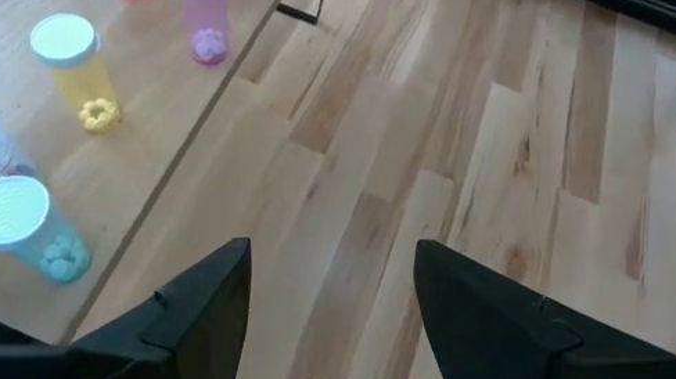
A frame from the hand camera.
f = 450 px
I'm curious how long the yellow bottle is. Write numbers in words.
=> sixty-two millimetres
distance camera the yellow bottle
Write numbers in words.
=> one hundred ninety-two millimetres
